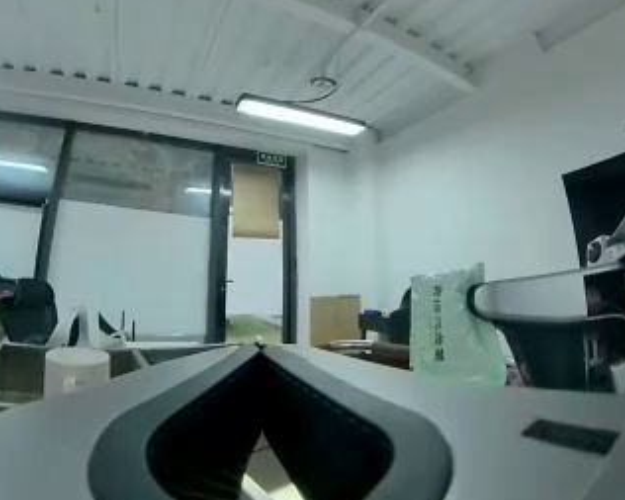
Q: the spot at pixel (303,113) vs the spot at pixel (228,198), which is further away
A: The spot at pixel (228,198)
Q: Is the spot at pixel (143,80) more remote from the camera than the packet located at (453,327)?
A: Yes
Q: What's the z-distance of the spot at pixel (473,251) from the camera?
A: 2.71 m
